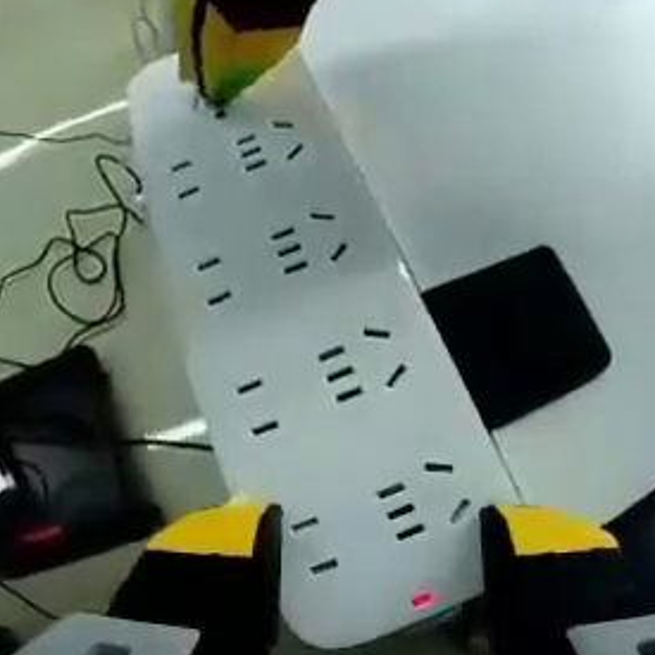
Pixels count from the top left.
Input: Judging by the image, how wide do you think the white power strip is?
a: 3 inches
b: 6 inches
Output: a
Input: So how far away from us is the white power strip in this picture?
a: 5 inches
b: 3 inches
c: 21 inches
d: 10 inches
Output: a
